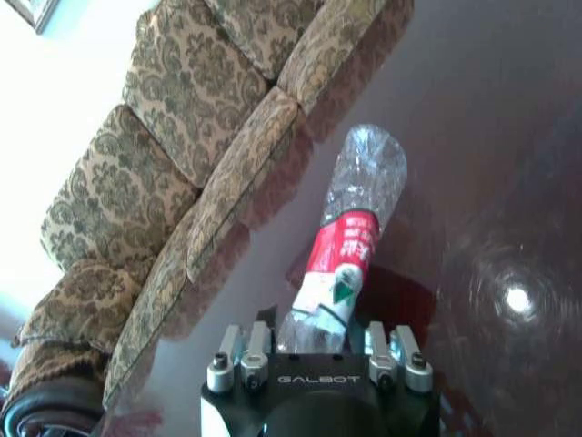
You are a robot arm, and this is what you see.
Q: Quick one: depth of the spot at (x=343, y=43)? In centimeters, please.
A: 84.1
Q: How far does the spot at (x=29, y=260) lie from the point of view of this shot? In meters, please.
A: 1.777
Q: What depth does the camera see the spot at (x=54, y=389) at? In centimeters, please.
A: 107.2
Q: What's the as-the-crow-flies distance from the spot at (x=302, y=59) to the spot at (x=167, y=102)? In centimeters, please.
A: 69.9
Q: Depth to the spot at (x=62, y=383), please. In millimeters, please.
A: 1079
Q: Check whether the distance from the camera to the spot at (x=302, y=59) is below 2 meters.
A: yes
